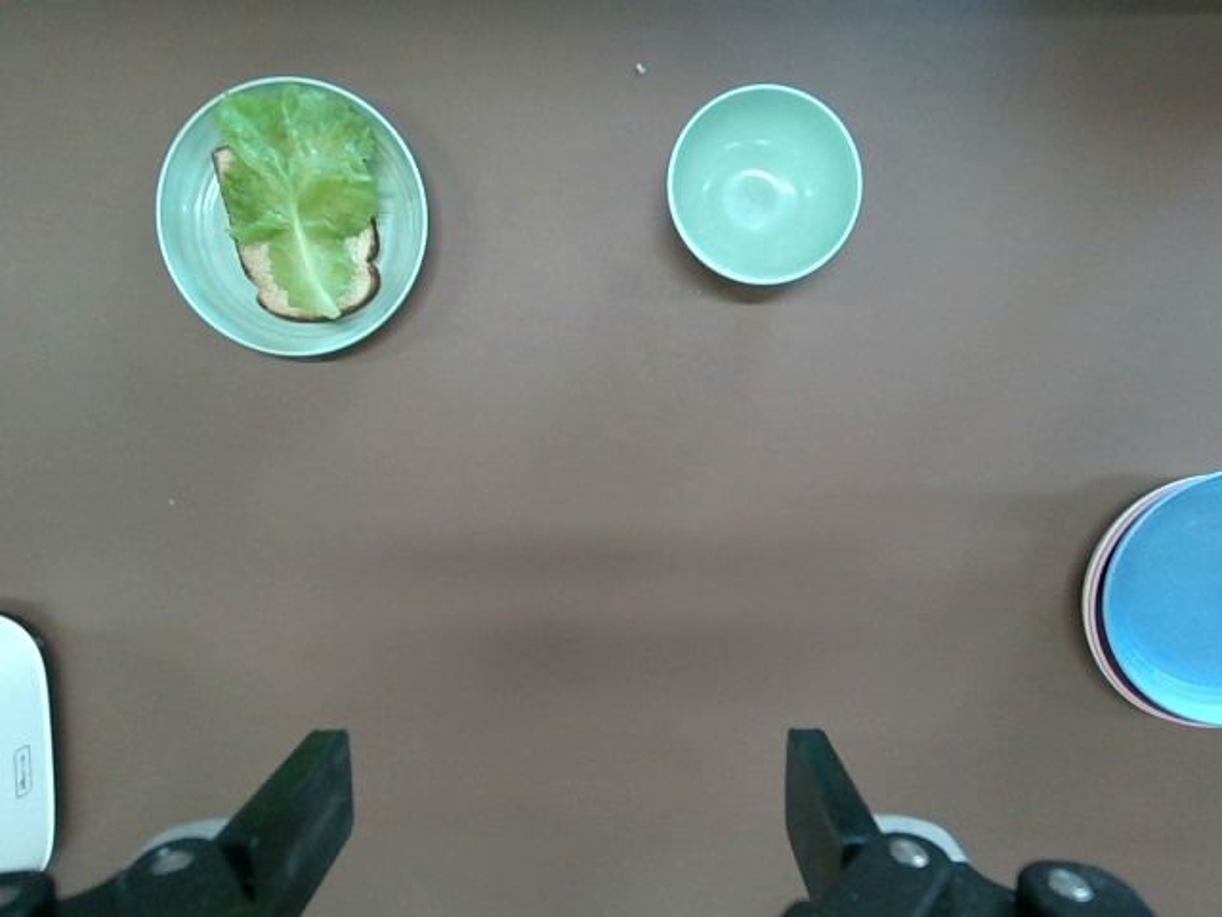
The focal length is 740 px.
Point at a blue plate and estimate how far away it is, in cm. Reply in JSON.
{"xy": [1169, 598], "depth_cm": 57.0}
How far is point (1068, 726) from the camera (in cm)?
59.6
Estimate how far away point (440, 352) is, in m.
0.569
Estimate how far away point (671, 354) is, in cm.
56.8
